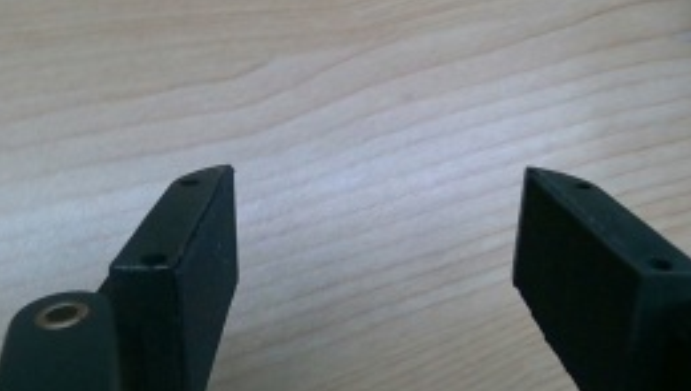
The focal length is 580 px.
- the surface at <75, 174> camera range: 0.14 meters
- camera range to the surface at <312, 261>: 0.14 meters
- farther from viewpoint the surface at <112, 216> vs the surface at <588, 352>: the surface at <112, 216>
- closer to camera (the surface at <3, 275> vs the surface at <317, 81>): the surface at <3, 275>
